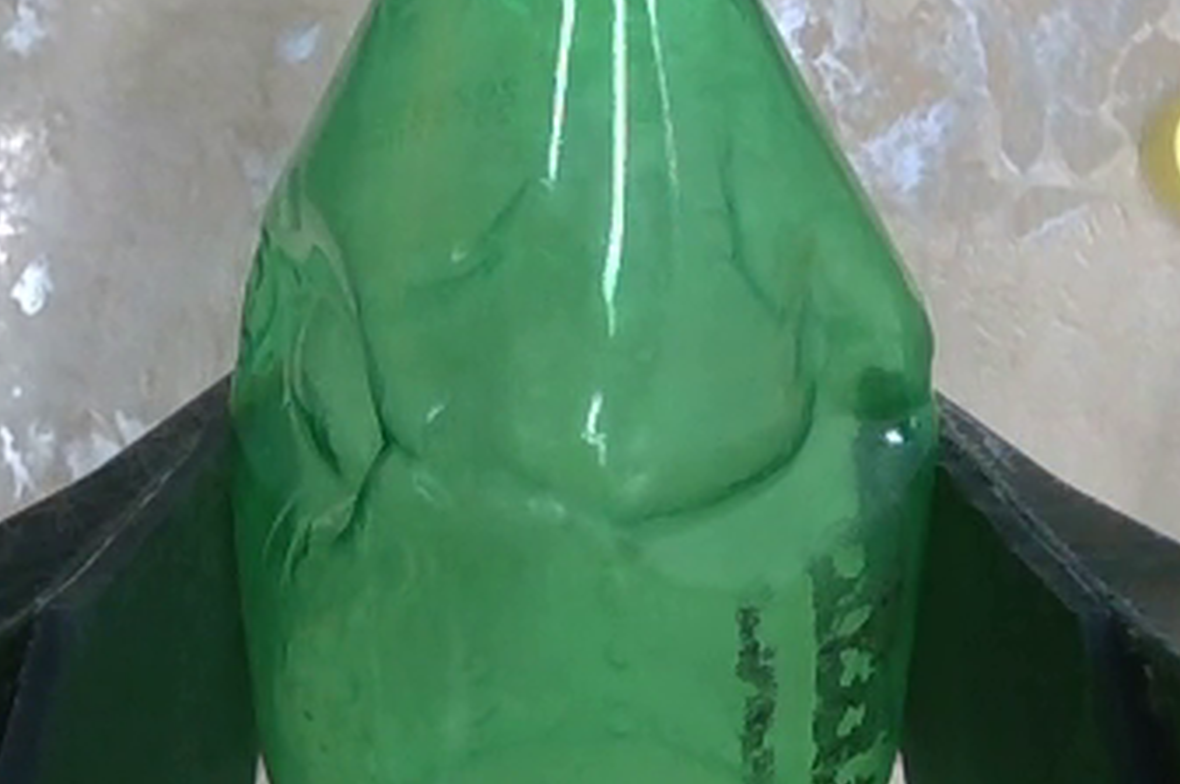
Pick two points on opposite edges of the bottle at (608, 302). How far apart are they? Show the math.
Real size ≈ 5.5 cm
Opposite edges: (243, 302), (922, 302)
Size in pixels = 922 − 243 = 679 px
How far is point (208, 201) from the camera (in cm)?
27.1
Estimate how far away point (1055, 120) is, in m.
0.31
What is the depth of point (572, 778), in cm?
10.0
